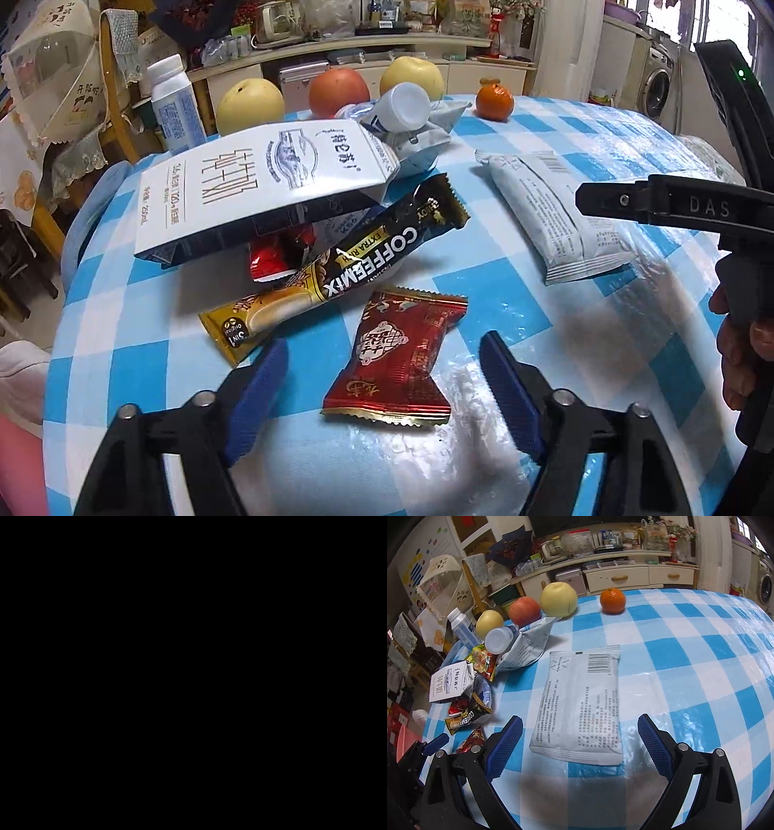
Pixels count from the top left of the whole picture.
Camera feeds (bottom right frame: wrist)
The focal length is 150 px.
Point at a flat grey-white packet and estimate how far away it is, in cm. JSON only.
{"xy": [583, 702], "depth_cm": 14.7}
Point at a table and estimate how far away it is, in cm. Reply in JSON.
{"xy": [701, 660], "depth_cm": 16.0}
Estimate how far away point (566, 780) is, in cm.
12.1
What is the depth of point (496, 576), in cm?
103.9
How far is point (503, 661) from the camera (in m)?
0.187
